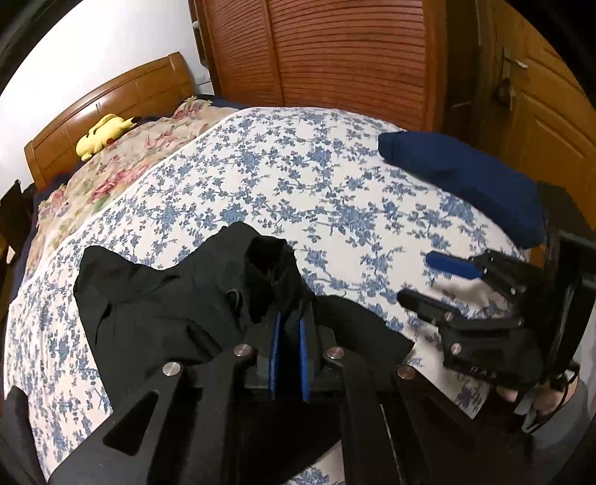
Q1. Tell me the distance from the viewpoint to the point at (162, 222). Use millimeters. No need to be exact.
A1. 402

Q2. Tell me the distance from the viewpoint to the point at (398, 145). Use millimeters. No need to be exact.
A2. 336

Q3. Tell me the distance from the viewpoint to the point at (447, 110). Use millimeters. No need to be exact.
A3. 446

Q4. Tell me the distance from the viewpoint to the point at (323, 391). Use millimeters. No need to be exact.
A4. 59

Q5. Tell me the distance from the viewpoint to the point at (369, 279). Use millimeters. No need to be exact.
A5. 259

